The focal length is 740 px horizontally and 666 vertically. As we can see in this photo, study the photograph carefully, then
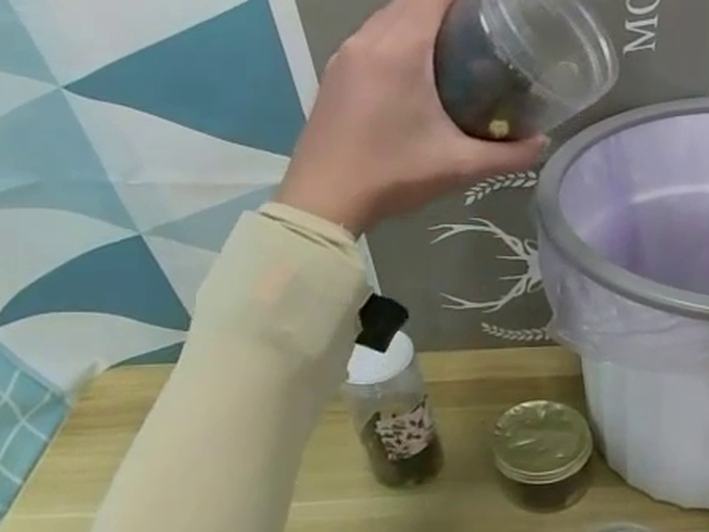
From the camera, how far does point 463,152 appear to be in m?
0.35

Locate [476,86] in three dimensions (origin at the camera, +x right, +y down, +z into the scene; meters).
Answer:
(0.057, -0.094, 0.346)

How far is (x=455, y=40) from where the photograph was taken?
1.124ft

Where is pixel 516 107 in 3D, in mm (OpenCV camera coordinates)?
(77, -86, 352)

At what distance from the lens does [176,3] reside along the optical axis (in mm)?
524

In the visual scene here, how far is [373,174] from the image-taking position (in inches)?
13.33

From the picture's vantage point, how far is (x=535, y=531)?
57.9 centimetres

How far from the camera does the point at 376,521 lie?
2.042 feet

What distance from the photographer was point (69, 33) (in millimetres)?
559

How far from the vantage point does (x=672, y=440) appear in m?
0.49

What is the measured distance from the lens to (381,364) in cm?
54.7
